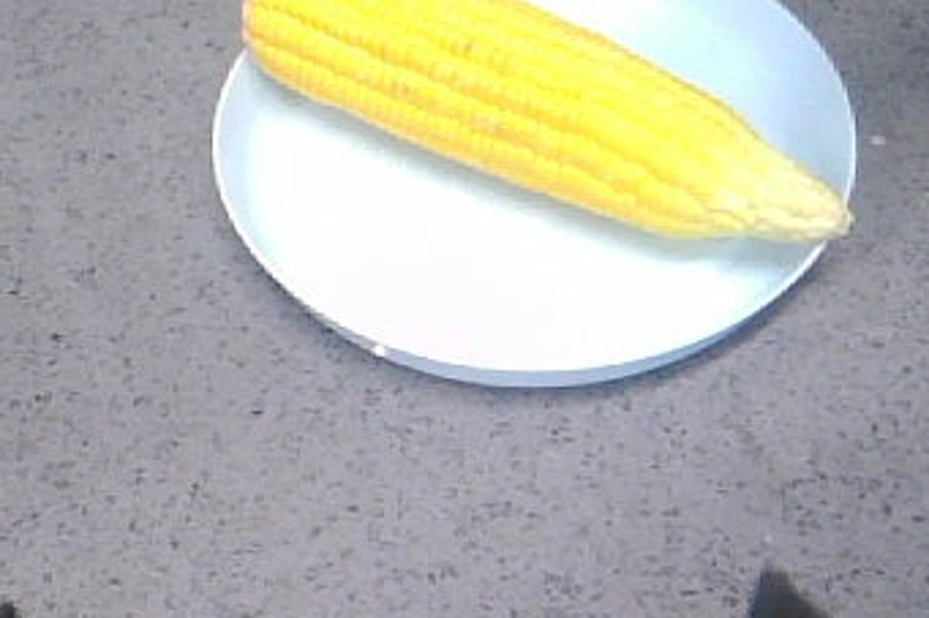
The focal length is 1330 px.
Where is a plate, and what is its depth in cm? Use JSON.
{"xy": [448, 268], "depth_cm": 37.4}
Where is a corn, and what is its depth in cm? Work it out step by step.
Location: (453, 63)
Edge pixels: (517, 182), (580, 28)
Span in pixels = √((580 - 517)² + (182 - 28)²) = 166 px
True span ≈ 4.4 cm
Depth = focal length · true span / span in pixels = 1330 · 4.4 / 166 = 35.3 cm
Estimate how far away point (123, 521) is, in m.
0.336
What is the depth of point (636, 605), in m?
0.316
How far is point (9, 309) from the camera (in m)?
0.380
